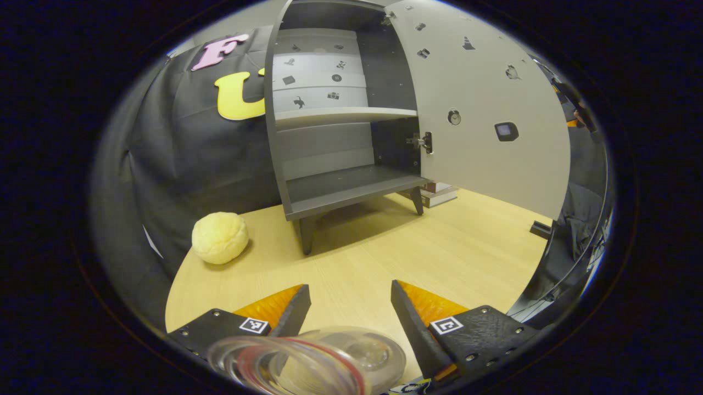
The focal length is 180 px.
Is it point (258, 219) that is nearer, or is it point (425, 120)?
point (425, 120)

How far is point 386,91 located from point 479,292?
653mm

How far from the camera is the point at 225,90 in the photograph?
1.481ft

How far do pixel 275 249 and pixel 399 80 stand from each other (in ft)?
2.117

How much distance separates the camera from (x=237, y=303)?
230 millimetres

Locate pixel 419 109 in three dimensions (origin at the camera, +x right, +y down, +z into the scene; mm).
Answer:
(173, -259, 359)

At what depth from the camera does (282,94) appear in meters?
0.467

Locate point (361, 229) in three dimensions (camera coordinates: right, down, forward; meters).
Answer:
(0.031, 0.087, 0.467)

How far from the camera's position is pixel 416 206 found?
48.2 cm

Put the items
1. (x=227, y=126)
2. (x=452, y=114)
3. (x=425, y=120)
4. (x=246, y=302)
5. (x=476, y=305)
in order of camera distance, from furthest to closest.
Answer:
(x=227, y=126) → (x=425, y=120) → (x=452, y=114) → (x=246, y=302) → (x=476, y=305)

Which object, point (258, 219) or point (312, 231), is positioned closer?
point (312, 231)

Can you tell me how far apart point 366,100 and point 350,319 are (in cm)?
74.8

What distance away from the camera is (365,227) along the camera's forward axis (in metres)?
0.471

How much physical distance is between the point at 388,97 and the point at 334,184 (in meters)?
0.373

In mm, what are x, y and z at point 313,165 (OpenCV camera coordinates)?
(-121, -133, 563)

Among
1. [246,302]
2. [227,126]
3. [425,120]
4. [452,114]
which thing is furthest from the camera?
[227,126]

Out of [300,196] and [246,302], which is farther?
[300,196]

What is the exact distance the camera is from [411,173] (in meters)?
0.470

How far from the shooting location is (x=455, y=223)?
430 mm

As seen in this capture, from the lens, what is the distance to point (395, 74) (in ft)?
1.304

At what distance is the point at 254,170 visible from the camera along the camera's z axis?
618 millimetres

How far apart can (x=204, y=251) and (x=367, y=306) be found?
0.364 meters

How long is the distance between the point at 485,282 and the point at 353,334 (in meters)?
0.248
